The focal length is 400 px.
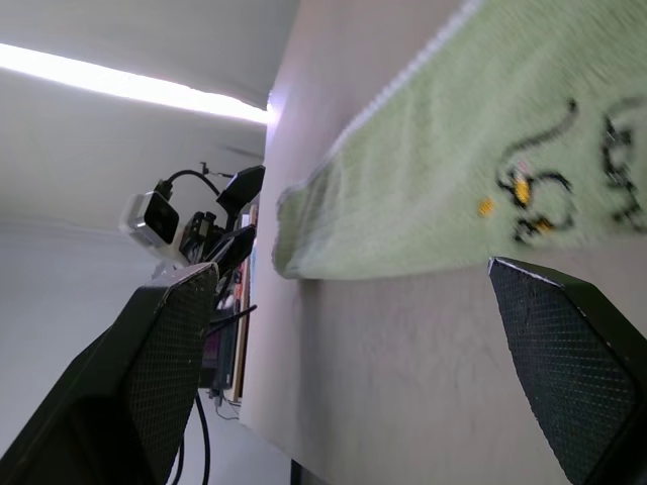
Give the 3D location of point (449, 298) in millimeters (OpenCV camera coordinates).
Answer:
(57, 25, 172)

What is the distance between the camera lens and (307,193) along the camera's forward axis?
41.1cm

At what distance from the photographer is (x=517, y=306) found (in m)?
0.089

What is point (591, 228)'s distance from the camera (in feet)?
0.359

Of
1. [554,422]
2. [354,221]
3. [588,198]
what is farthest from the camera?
[354,221]

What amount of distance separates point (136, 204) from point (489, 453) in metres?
0.329

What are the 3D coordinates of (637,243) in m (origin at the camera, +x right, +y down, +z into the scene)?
(0.080, 0.000, 0.099)

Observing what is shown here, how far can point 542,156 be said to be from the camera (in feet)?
0.418

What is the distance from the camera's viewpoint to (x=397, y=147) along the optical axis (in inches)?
9.08

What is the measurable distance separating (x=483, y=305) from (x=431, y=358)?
0.043 metres

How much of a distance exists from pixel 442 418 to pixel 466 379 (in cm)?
2.4

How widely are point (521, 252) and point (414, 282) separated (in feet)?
0.239

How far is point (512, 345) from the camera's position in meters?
0.092

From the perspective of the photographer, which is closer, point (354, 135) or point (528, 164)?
point (528, 164)

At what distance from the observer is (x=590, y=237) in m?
0.110

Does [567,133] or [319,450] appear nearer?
[567,133]

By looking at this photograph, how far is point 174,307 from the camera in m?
0.074
